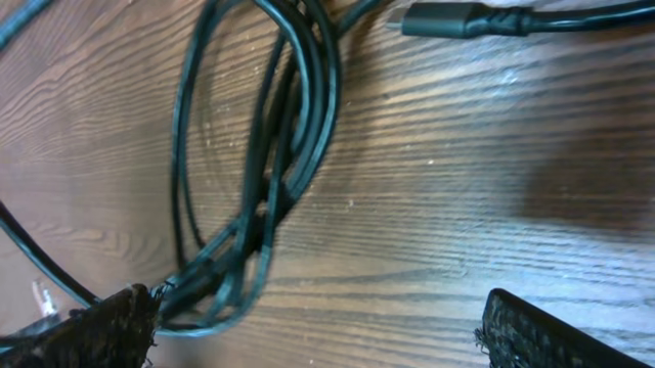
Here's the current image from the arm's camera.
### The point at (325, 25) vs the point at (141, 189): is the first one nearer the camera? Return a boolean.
True

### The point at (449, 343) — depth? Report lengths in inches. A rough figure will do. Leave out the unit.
6

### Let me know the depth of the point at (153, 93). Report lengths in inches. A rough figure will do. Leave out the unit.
8

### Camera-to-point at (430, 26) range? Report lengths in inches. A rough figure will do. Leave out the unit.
4

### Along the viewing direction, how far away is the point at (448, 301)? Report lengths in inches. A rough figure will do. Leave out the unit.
6

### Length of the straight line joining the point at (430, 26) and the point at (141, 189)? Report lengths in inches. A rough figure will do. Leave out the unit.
10

